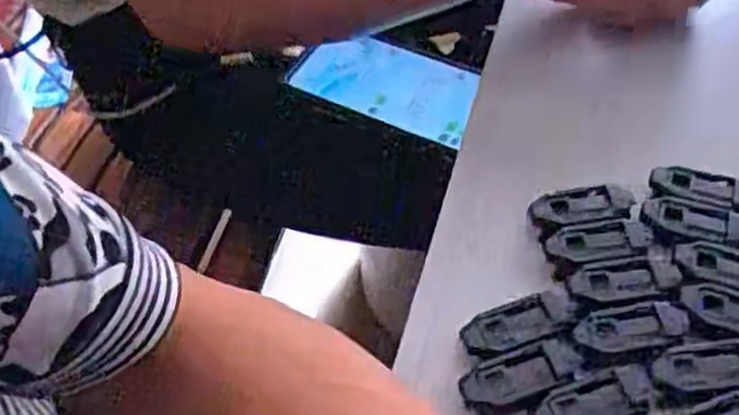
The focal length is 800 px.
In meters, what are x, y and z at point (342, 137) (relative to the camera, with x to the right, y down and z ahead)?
(-0.020, -0.053, 0.611)

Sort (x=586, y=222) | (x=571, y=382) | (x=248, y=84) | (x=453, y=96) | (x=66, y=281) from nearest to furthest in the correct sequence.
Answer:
(x=66, y=281)
(x=571, y=382)
(x=586, y=222)
(x=453, y=96)
(x=248, y=84)

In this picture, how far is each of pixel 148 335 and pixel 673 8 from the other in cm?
35.3

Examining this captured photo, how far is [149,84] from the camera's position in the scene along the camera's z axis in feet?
2.204

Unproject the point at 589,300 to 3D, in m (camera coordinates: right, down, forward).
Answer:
(0.099, 0.041, 0.359)

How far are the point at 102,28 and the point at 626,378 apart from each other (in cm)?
49.7

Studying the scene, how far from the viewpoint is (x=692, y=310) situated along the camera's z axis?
0.350m

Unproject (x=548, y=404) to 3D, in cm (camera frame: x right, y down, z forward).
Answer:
(7.3, 8.0, 32.8)

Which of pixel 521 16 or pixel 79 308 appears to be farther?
pixel 521 16

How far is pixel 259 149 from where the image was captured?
25.95 inches

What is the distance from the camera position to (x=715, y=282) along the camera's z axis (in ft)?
1.174

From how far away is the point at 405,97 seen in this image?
0.579 meters

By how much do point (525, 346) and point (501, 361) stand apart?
0.013m

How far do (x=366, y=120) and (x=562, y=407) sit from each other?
30.5 centimetres

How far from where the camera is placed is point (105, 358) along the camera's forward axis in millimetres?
263

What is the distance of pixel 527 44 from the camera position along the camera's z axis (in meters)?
0.493

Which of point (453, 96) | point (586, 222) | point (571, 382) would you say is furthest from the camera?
point (453, 96)

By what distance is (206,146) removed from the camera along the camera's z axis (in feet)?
2.251

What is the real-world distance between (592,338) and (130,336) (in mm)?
192

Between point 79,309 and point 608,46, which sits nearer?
point 79,309

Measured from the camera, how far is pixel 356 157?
618 millimetres

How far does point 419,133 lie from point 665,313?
0.839 feet
